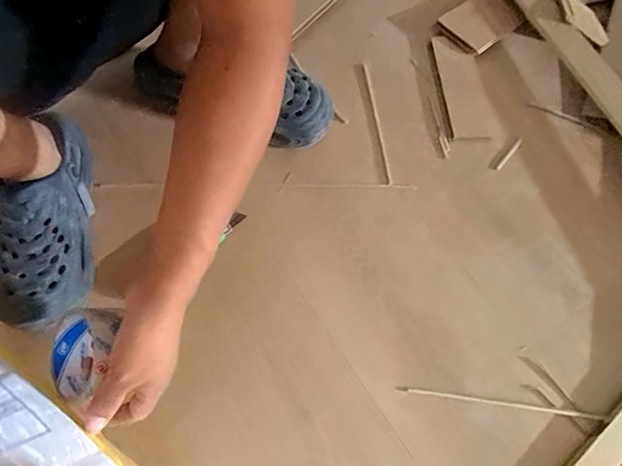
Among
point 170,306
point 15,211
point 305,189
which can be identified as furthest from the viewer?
point 305,189

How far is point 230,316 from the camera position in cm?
51.6

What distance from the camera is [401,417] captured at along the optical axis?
1.596 feet

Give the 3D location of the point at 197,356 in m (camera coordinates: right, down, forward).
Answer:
(-0.139, 0.151, 0.498)

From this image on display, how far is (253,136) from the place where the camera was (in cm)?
35.3

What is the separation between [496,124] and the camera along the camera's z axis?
0.66m

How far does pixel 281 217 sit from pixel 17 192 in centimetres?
31.6

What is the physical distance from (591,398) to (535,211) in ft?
0.82

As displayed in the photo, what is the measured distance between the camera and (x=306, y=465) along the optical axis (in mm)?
464

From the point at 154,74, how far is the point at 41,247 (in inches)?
12.06

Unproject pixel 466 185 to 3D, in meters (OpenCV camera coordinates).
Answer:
(0.231, -0.069, 0.623)

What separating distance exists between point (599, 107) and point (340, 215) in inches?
16.60

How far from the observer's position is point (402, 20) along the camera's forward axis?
2.418 feet

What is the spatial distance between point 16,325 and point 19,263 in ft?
0.23

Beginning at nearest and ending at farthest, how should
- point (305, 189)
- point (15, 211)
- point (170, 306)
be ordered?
point (170, 306) → point (15, 211) → point (305, 189)

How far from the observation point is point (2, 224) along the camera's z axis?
47.2cm

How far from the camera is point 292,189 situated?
58.4 centimetres

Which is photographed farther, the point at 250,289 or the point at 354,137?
the point at 354,137

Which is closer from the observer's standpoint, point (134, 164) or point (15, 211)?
point (15, 211)

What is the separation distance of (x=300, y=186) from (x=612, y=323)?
45.0 centimetres

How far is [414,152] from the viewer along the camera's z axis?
62.2cm

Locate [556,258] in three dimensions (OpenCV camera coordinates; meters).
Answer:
(0.330, 0.035, 0.569)

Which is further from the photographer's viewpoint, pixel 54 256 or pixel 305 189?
pixel 305 189
